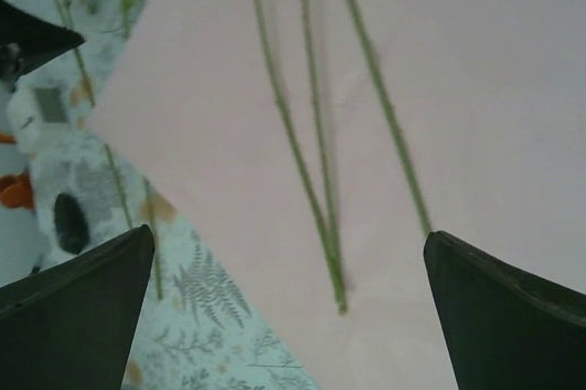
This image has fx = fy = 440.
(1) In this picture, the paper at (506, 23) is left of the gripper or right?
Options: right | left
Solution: right
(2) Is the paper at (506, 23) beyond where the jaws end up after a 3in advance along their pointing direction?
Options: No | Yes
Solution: Yes
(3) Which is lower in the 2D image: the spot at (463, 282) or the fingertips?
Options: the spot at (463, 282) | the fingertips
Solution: the spot at (463, 282)
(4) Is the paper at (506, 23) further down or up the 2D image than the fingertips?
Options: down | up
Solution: up
